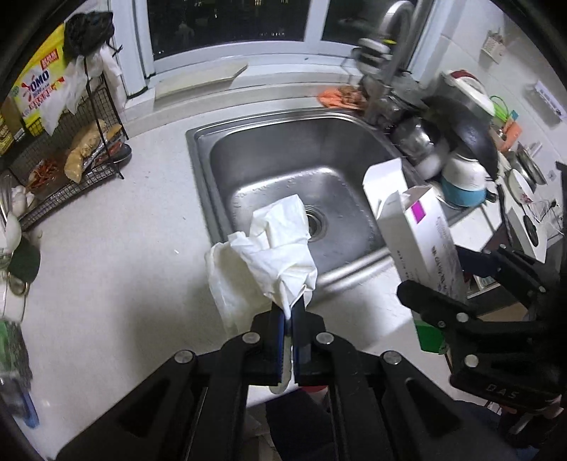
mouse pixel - mouse not found
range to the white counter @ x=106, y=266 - 237 mm
